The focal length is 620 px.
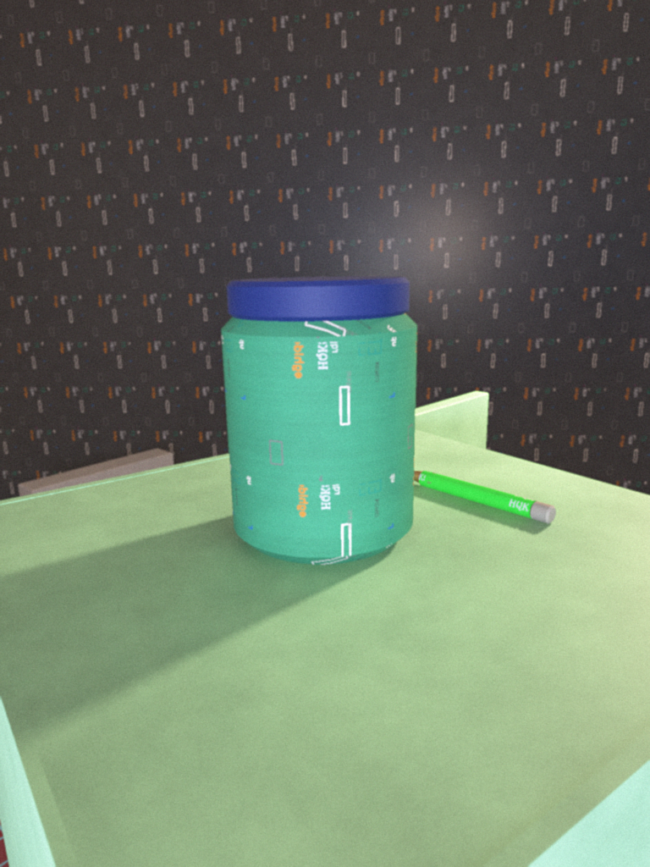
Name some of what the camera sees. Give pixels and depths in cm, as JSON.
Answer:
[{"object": "jar", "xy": [321, 415], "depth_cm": 23.9}]

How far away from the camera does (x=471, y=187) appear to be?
8.035 feet

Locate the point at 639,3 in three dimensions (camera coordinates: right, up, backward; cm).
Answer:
(112.3, 153.4, -223.1)

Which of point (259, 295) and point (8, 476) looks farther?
point (8, 476)

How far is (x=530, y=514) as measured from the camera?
30.0cm

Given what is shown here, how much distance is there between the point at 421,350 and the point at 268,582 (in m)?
2.460

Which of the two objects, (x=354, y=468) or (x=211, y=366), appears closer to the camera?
(x=354, y=468)

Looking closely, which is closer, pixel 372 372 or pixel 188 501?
pixel 372 372

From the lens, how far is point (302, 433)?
0.241 m

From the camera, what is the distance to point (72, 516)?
0.318 m

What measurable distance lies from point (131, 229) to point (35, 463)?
1.198 metres

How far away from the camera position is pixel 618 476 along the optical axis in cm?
268.4

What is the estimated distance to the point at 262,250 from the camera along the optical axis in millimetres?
2598

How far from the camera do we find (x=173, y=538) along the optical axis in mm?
290

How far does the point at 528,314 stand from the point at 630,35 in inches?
40.63

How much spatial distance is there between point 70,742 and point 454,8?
2745 millimetres

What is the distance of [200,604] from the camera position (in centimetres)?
23.3

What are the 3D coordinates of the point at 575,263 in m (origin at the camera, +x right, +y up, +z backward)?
(0.996, 0.674, -2.480)
